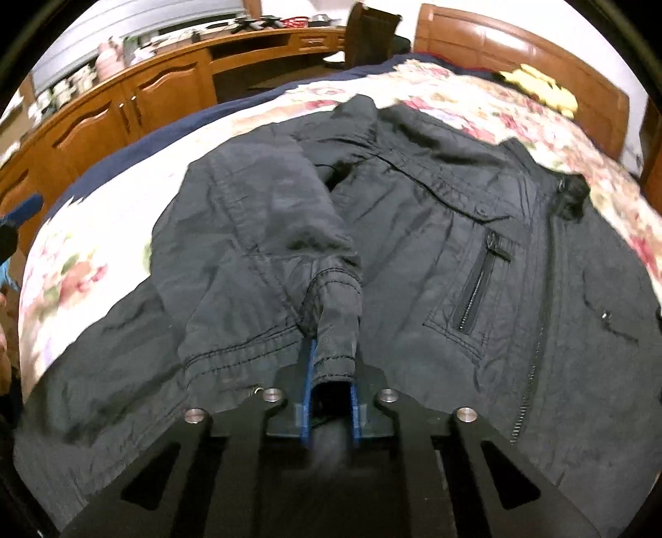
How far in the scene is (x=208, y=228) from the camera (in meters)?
0.184

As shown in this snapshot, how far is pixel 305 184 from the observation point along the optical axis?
19.7 cm

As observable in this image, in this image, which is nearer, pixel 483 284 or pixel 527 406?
pixel 527 406

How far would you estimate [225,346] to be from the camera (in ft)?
0.465

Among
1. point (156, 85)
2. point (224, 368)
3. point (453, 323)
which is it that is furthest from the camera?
point (156, 85)

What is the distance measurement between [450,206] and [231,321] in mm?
242

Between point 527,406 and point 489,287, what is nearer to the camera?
point 527,406

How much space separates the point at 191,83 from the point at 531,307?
1.188 m

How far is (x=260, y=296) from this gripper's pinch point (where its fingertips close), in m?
0.056

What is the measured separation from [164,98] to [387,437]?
1125 mm

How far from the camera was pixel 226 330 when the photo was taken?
0.146m

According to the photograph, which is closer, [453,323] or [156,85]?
[453,323]

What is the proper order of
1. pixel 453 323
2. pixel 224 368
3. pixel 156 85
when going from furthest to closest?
1. pixel 156 85
2. pixel 453 323
3. pixel 224 368

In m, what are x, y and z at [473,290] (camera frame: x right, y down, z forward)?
(0.125, 0.014, 0.209)

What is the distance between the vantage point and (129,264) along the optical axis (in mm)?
229

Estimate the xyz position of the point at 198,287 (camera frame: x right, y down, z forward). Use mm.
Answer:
(-91, 9, 163)

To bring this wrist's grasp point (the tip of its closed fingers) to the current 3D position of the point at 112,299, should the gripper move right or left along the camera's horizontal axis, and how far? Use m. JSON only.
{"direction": "left", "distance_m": 0.227}

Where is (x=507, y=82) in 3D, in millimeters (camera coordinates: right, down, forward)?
(899, -981, 847)

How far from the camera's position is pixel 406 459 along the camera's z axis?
0.166 feet

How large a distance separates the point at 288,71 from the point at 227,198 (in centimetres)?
140.4

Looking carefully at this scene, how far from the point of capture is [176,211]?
7.47 inches

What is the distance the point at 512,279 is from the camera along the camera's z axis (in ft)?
0.711

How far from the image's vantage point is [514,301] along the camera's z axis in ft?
0.671

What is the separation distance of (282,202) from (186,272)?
0.087 meters

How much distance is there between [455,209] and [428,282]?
4.11 inches

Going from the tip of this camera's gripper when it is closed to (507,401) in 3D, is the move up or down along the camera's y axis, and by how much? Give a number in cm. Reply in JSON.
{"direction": "down", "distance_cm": 5.9}

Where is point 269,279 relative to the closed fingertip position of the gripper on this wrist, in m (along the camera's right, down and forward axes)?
(-0.040, -0.033, 0.030)
